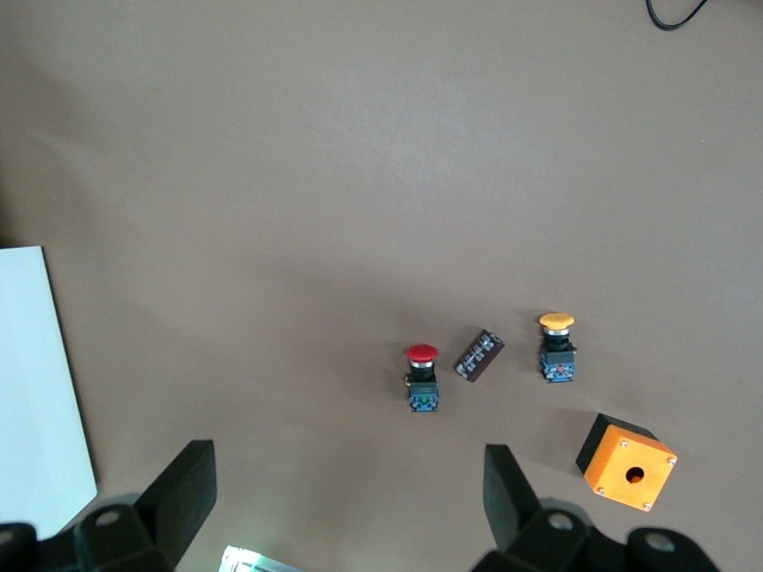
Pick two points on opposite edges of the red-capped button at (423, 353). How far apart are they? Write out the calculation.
True span ≈ 3.7 cm
Opposite edges: (407, 353), (438, 353)
Span in pixels = 438 - 407 = 31 px
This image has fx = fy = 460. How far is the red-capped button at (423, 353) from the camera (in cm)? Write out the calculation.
Depth = focal length · true span / span in pixels = 460 · 3.7 / 31 = 54.9 cm
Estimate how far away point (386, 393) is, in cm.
59.6
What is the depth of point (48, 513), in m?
0.552
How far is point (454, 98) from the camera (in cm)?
52.5
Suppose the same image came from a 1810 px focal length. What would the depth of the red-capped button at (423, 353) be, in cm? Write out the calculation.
Depth = focal length · true span / span in pixels = 1810 · 3.7 / 31 = 216.0 cm
